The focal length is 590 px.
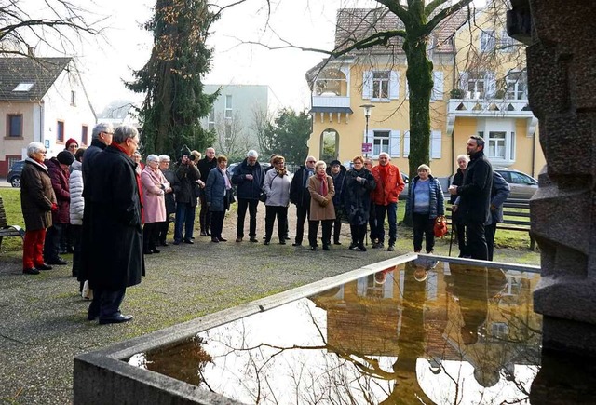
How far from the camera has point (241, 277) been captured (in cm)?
832

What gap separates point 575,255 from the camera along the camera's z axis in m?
3.80

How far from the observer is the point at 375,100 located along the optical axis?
3847 cm

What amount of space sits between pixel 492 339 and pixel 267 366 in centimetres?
163

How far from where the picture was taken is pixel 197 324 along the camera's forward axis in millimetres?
4062

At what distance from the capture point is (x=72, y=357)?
4.57 metres

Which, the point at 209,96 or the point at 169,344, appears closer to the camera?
the point at 169,344

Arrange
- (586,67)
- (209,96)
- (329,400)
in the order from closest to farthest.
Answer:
(329,400) < (586,67) < (209,96)

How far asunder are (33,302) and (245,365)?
4.01m

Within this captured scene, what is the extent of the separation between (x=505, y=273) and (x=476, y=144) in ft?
8.79

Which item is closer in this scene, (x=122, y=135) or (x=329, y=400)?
(x=329, y=400)

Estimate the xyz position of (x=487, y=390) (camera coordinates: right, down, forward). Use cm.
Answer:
(100, 99, 312)

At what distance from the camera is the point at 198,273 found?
8.66 metres

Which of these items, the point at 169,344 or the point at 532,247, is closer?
the point at 169,344

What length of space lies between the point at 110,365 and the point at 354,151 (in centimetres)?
3642

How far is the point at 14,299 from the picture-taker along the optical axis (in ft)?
21.8

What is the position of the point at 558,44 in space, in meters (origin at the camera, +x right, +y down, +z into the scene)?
(1.64, -1.00, 3.72)

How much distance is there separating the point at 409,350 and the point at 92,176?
11.0ft

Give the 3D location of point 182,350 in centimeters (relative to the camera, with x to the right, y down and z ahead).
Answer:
(-71, 92, 364)

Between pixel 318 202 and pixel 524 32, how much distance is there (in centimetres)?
764

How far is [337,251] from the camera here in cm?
1149

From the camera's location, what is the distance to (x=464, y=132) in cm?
3881

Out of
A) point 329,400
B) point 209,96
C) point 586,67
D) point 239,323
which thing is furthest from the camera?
point 209,96
